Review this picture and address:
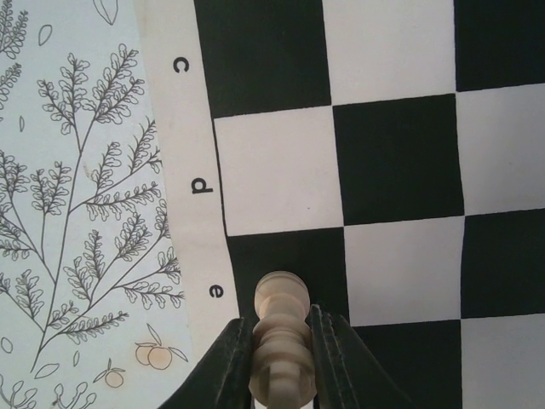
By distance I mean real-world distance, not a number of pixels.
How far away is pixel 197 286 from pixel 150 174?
0.133 ft

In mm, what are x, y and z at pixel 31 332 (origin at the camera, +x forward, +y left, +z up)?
(134, 88, -47)

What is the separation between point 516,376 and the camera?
123 mm

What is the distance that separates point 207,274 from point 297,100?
0.064 metres

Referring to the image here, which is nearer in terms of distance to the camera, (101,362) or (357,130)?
(357,130)

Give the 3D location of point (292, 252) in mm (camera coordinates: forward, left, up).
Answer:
(120, -7, -16)

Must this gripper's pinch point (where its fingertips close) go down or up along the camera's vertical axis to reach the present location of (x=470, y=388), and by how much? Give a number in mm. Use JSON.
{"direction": "down", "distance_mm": 29}

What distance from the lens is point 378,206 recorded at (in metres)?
0.115

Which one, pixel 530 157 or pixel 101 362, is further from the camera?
pixel 101 362

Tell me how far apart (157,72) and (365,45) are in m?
0.063

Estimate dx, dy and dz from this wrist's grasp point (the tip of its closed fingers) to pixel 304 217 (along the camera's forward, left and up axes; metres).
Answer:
(0.023, -0.006, 0.031)

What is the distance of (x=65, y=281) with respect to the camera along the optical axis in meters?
0.130

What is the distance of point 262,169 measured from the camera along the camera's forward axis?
0.116m

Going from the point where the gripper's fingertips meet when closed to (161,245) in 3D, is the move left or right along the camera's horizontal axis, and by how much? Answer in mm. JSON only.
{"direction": "left", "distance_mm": 42}

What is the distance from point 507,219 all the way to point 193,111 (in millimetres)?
105

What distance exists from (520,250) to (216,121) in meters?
0.105

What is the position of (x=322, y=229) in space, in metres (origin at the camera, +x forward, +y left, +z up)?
(0.118, -0.016, -0.008)

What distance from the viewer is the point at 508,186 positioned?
0.365 feet

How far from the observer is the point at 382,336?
0.124 meters

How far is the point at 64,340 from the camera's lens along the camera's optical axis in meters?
0.134

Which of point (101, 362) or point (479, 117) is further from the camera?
point (101, 362)

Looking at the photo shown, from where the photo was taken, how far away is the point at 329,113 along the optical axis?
4.39 inches

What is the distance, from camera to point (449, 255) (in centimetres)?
11.7

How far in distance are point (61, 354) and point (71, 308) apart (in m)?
0.019

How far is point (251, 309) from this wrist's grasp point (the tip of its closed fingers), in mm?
32
